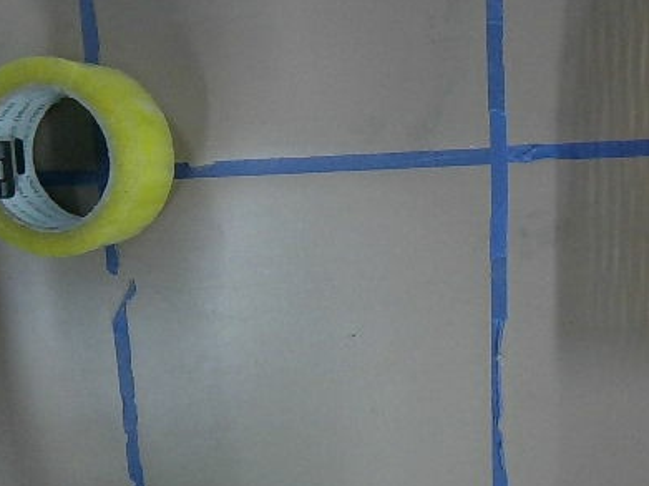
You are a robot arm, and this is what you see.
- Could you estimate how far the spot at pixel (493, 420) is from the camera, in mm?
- The spot at pixel (493, 420) sits about 475 mm away.
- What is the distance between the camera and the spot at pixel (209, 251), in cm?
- Around 48.4 cm.
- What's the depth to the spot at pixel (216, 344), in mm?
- It's roughly 492 mm from the lens.
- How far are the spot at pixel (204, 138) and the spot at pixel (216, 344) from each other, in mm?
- My estimate is 129 mm.
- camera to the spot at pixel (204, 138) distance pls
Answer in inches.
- It's roughly 18.7 in from the lens.
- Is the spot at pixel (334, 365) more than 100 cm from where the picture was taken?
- No
